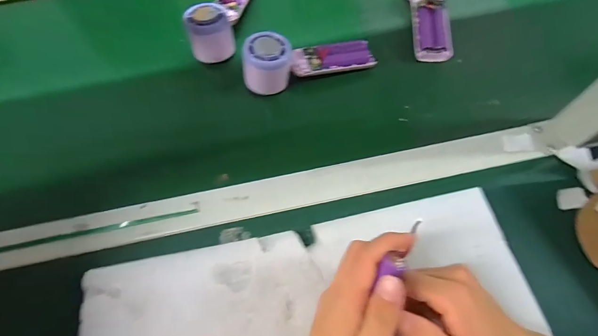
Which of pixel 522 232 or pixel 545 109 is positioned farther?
pixel 545 109

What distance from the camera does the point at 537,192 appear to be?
334mm

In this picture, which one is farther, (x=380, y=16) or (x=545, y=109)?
(x=380, y=16)

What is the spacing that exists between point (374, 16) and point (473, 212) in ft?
1.022

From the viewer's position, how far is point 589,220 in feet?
1.050

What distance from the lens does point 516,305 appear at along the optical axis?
0.283 meters

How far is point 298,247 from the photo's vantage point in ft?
1.041

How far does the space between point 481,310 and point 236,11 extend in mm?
447

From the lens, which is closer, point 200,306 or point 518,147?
point 200,306

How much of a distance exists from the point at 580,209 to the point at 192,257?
0.390m

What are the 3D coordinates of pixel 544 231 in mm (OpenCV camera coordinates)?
(245, 64, 322)

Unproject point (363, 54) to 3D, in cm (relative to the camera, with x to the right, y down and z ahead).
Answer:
(8.4, -14.7, 41.8)

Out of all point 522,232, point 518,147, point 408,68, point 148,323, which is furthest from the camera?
point 408,68

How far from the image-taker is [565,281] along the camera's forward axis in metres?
0.295

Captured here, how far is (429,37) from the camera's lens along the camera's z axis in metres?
0.422

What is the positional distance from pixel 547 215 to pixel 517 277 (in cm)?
8.2

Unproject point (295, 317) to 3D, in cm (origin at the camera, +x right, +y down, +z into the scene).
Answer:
(-0.3, 13.8, 29.7)

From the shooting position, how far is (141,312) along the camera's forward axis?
11.72 inches

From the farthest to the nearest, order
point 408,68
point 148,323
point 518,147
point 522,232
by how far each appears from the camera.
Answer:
point 408,68, point 518,147, point 522,232, point 148,323

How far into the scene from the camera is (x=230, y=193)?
1.159ft

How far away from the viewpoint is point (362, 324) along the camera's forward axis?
0.215 meters

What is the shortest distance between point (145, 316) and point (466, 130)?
1.455ft

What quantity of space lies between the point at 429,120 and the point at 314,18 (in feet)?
0.759
